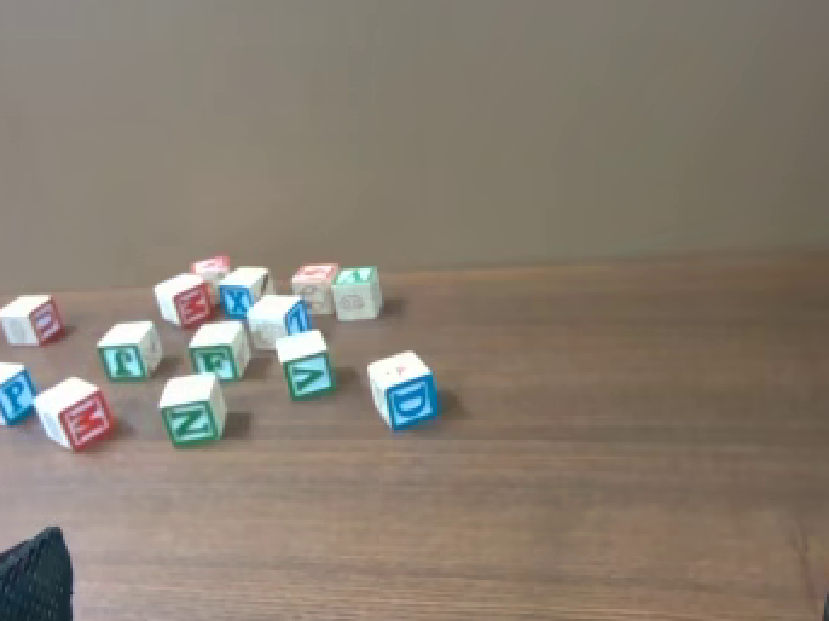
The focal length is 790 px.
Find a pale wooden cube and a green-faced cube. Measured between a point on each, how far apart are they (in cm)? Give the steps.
Pale wooden cube: pixel (73, 404), depth ≈ 47.5 cm
Green-faced cube: pixel (218, 346), depth ≈ 52.2 cm
Offset across the image ≈ 8.2 cm
Depth offset = 52.2 - 47.5 = 4.7 cm
Straight-line distance = √(offset across the image² + depth offset²) = √(8.2² + 4.7²) = 9.5 cm
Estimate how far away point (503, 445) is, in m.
0.43
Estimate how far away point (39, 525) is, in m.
0.42
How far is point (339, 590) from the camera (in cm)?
34.9
